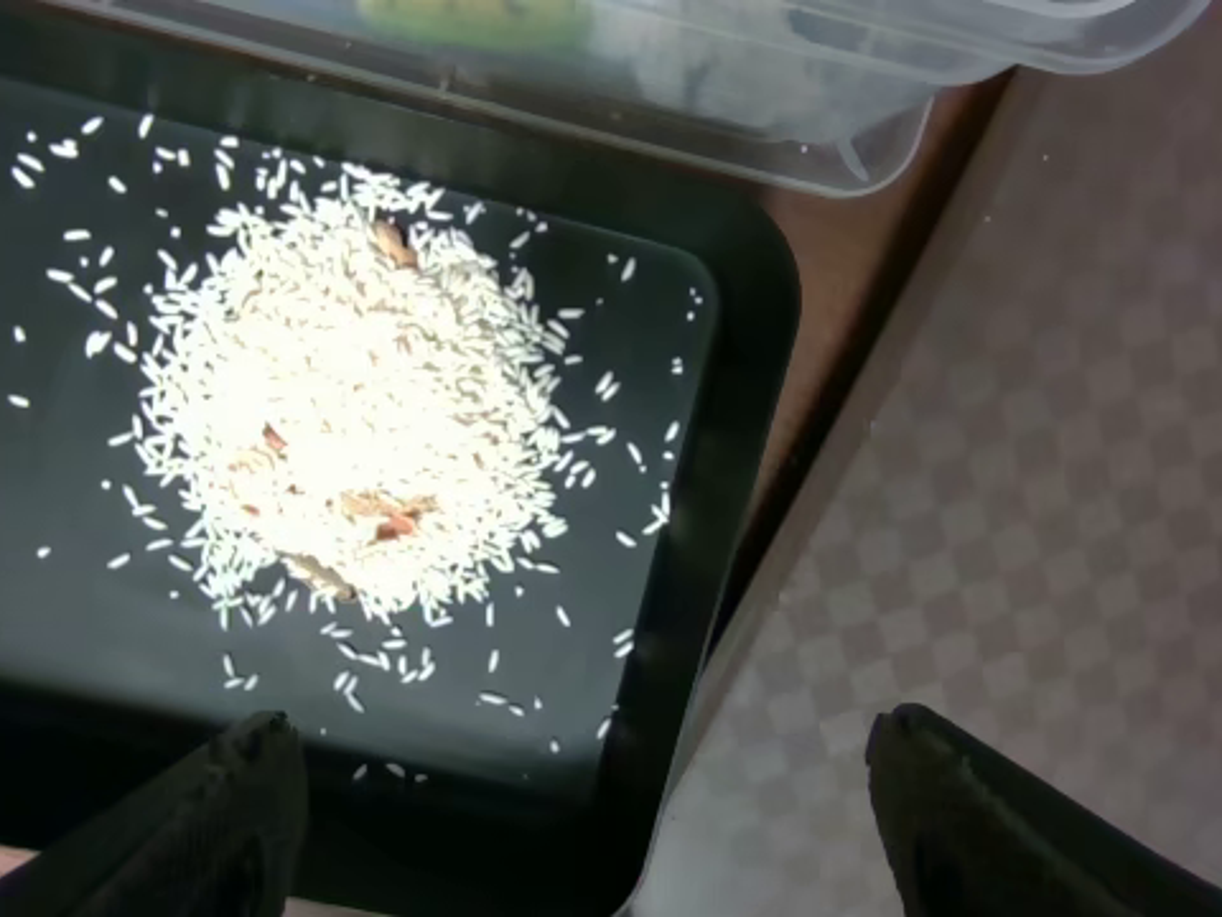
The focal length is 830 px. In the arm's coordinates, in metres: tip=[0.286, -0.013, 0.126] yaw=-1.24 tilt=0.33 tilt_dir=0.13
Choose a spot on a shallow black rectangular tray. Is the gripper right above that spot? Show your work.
Shallow black rectangular tray: pixel (1, 762)
Spot straight below the gripper: (546, 518)
Offset right in the picture ≈ -0.148 m
Offset up in the picture ≈ -0.065 m
Picture right, in the arm's axes = (cos(yaw), sin(yaw)) = (cos(-1.24), sin(-1.24)) = (0.325, -0.946)
Picture up, in the arm's axes = (-sin(yaw), cos(yaw)) = (0.946, 0.325)
Move = offset right × picture right + offset up × picture up = -0.148 × (0.325, -0.946) + (-0.065) × (0.946, 0.325) = (-0.110, 0.119) m
New position = tip + move = (0.286, -0.013) + (-0.110, 0.119) = (0.176, 0.106) m
Length of the move = √((-0.110)² + 0.119²) = 0.162 m
Lined up (within 0.02 m)? 0.162 ≥ 0.02, so no
